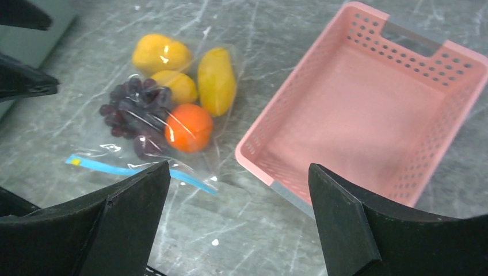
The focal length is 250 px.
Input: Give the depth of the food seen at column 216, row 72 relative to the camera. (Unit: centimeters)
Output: about 40.3 centimeters
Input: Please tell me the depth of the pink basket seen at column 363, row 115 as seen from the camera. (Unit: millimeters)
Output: about 400 millimeters
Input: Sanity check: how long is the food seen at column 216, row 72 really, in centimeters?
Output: about 11.5 centimeters
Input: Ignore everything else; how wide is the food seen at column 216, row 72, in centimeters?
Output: about 6.0 centimeters
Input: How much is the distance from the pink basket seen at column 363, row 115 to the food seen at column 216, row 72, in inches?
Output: about 9.7 inches
